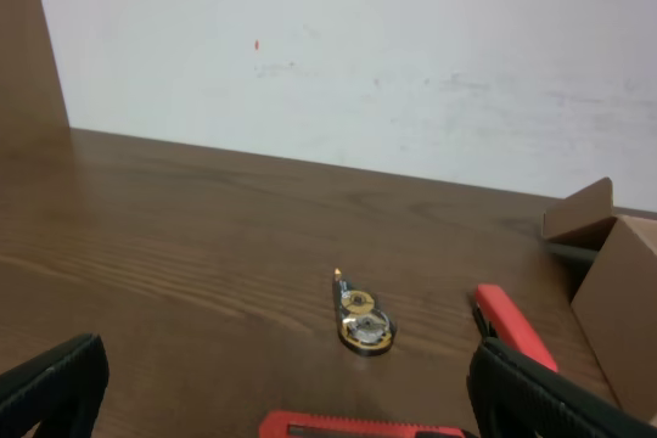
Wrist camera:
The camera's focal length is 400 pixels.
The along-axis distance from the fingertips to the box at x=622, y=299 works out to 0.173 m.
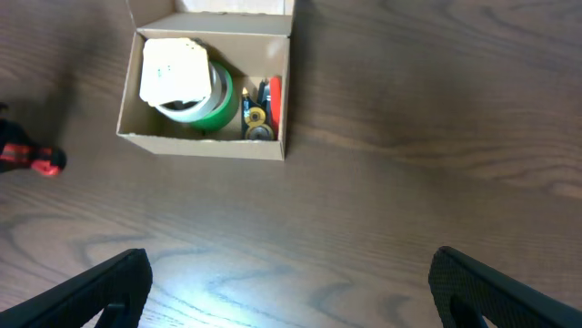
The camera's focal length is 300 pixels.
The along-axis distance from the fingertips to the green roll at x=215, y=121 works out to 0.319 m.
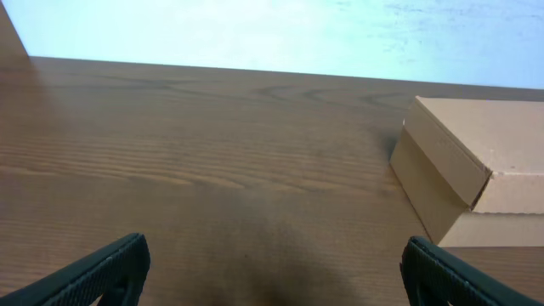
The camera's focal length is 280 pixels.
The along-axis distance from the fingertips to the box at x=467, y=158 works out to 0.133 m.
